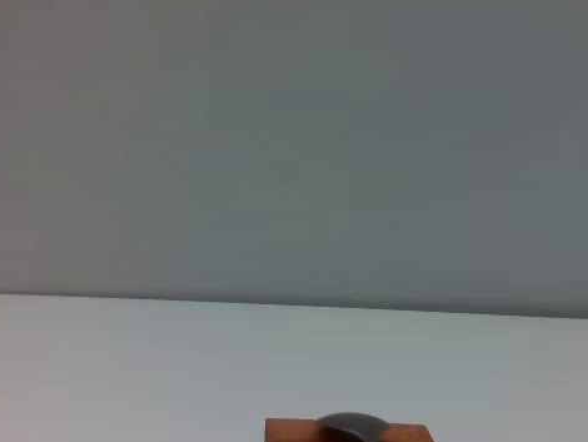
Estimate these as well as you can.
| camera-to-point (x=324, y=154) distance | 0.45 m |
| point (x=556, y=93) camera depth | 0.45 m |
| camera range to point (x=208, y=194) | 0.45 m |
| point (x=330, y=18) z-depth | 0.43 m |
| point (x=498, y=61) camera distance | 0.45 m |
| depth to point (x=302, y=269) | 0.47 m |
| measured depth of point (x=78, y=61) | 0.42 m |
